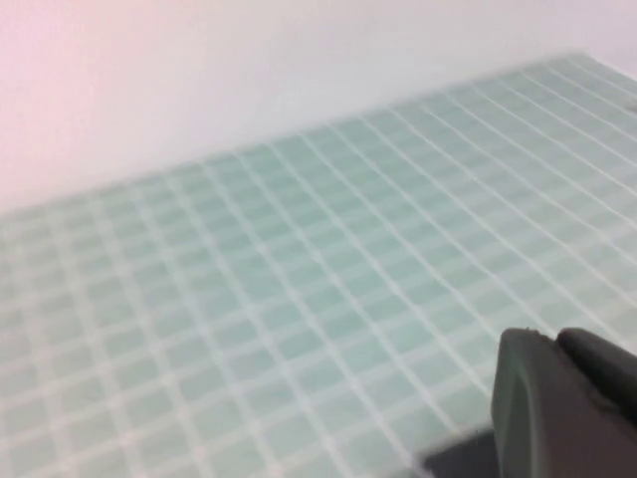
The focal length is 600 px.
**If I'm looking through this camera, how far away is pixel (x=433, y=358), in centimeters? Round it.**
It's 52 cm away.

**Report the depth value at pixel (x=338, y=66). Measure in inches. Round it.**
It's roughly 29 in from the lens.

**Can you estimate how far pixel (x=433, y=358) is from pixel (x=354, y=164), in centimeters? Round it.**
That's roughly 31 cm.

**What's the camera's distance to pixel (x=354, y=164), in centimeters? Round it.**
Pixel (x=354, y=164) sits about 75 cm away.

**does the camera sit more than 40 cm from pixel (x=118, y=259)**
yes

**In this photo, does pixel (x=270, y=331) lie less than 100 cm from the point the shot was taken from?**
yes

